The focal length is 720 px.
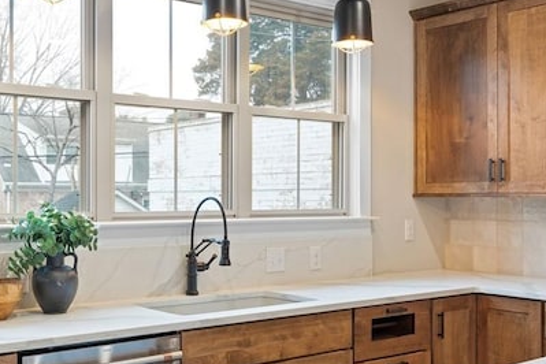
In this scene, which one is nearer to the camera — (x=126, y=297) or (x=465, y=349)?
(x=126, y=297)

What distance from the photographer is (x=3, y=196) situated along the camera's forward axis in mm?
2649

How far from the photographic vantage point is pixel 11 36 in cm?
270

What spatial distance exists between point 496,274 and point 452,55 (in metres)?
1.19

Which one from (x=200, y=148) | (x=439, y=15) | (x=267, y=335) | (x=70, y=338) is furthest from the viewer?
(x=439, y=15)

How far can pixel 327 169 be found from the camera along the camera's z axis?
376cm

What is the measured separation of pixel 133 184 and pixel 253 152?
0.66 meters

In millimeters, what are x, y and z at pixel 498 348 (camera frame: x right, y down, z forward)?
(1007, 746, 3331)

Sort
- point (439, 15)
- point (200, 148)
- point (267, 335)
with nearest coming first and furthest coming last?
point (267, 335) < point (200, 148) < point (439, 15)

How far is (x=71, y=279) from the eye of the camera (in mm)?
2477

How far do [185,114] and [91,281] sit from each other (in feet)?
2.85

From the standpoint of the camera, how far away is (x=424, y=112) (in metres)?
4.02

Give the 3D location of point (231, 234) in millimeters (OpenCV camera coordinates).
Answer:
(-185, 236, 3225)

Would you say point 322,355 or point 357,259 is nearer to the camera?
point 322,355

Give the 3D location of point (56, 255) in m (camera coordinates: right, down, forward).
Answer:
(-0.75, 0.26, 2.47)

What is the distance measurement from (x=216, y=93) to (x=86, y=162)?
74cm

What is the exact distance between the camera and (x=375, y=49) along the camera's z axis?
12.7ft

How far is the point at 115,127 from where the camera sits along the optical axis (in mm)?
2944

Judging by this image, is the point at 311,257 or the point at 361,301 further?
the point at 311,257

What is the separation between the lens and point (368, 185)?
12.5ft

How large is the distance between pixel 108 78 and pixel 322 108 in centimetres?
125

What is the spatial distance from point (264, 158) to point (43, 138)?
1114mm

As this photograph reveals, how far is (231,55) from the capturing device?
10.9 ft
